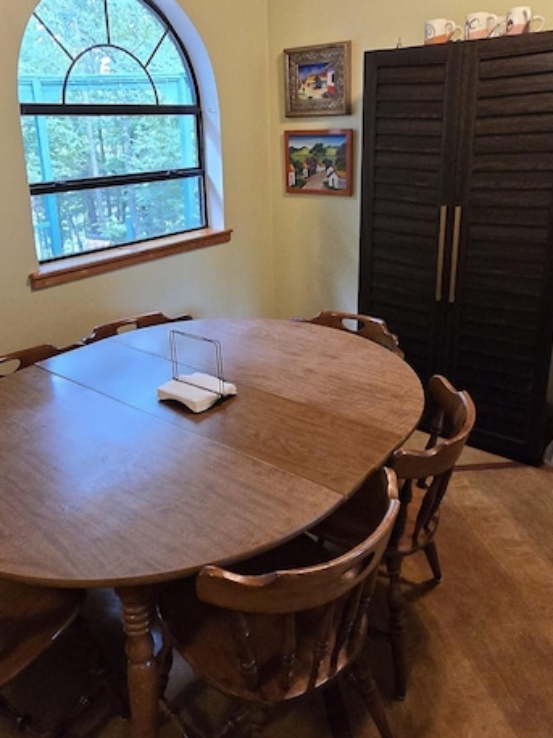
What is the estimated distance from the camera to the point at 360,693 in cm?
159

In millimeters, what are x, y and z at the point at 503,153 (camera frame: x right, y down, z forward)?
(969, -942, 2323)

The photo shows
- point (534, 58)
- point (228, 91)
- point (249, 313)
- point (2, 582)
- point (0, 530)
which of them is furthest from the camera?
point (249, 313)

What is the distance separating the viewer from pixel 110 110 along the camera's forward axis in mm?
2635

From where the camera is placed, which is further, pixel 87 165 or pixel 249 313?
pixel 249 313

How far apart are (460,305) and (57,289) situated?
6.23ft

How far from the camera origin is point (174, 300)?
3142 millimetres

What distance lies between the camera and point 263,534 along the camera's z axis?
119 centimetres

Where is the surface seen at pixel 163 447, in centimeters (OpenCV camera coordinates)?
(-30, 19, 147)

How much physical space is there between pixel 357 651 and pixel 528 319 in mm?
1702

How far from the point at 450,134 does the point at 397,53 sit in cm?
46

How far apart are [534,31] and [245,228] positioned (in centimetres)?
185

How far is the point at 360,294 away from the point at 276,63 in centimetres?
160

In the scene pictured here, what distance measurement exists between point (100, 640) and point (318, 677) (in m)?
0.95

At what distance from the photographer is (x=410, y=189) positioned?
2603mm

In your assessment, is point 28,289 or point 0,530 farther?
point 28,289

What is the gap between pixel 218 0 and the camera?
112 inches

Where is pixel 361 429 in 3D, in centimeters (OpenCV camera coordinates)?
(22, 14, 155)

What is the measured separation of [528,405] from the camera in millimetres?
2678

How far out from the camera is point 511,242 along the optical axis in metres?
2.44

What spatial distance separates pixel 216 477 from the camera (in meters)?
1.35

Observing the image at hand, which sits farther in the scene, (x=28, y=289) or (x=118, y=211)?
(x=118, y=211)

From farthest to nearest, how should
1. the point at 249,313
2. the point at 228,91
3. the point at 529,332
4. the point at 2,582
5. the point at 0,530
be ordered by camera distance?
the point at 249,313
the point at 228,91
the point at 529,332
the point at 2,582
the point at 0,530
